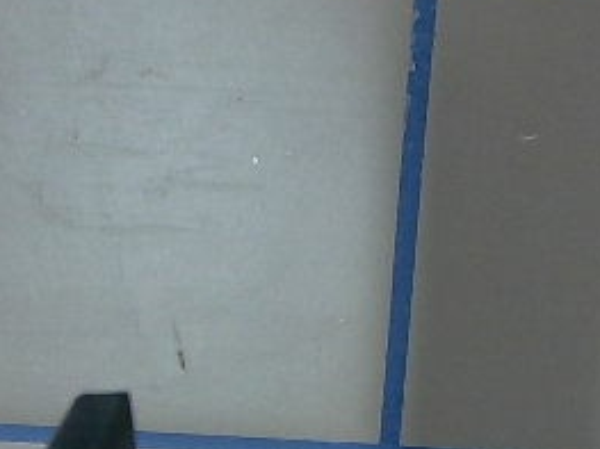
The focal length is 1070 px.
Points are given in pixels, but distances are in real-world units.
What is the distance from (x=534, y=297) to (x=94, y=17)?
0.775 feet

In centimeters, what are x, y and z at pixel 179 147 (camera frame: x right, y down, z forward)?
(-5.4, -3.5, 48.3)

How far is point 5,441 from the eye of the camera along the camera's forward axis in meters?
0.54

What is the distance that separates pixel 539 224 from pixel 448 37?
97 mm

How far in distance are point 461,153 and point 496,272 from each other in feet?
0.20

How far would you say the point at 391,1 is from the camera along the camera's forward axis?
1.485ft

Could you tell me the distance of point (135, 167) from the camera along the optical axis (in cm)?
48.8

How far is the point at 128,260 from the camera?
504 mm

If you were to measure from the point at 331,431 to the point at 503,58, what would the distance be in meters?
0.20

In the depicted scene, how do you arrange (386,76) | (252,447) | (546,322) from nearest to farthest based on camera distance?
(386,76), (546,322), (252,447)

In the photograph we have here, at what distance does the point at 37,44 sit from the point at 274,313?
0.534 feet

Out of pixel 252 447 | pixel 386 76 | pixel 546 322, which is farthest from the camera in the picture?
pixel 252 447

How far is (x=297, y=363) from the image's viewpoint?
517mm

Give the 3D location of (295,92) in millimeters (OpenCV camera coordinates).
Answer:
(-2, -58, 470)

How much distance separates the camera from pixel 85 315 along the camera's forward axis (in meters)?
0.52

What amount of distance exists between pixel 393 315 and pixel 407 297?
11mm

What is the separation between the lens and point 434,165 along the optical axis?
1.565 feet

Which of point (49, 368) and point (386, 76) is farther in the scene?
point (49, 368)

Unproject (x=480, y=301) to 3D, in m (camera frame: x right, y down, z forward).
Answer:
(0.084, 0.036, 0.499)

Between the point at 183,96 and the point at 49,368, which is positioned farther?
the point at 49,368

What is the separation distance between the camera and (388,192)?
1.586 ft

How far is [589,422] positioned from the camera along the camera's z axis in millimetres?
517
